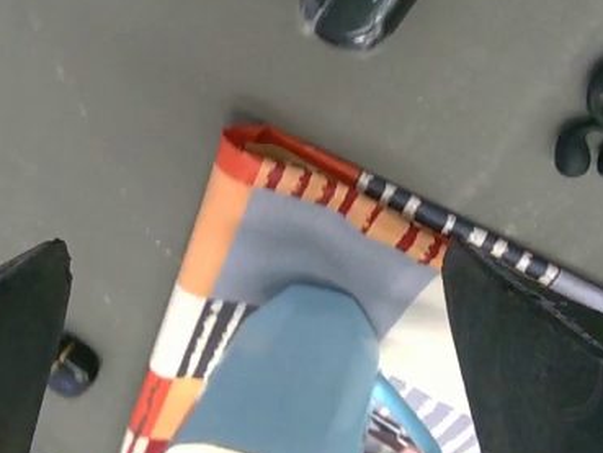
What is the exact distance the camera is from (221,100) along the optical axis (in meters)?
0.296

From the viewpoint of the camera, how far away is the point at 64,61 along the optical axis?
1.033ft

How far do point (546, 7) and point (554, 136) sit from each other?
0.172ft

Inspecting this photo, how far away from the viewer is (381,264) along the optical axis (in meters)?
0.315

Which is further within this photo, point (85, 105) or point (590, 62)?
point (85, 105)

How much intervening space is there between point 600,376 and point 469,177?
0.200 m

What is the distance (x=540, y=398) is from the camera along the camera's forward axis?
102 mm

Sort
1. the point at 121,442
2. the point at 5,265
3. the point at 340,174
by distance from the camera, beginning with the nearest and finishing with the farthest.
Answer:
the point at 5,265 < the point at 340,174 < the point at 121,442

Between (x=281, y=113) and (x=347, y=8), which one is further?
(x=281, y=113)

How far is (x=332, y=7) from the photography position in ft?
0.732

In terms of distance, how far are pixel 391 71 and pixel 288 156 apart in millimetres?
63

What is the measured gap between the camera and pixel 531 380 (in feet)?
0.343

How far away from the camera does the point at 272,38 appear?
268 millimetres

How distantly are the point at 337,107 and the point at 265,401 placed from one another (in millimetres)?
128

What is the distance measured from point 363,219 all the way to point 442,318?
0.073 metres

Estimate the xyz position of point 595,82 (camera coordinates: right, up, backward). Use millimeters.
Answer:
(105, 52, -228)

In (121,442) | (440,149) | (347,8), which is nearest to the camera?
(347,8)

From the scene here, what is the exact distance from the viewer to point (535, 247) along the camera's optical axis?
0.942 ft

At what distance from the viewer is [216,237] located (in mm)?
321

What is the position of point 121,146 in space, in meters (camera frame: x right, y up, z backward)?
(-0.096, 0.043, -0.336)

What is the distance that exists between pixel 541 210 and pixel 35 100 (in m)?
0.262

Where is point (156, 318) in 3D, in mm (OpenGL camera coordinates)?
(-94, -58, -415)

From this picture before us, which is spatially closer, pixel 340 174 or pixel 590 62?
pixel 590 62
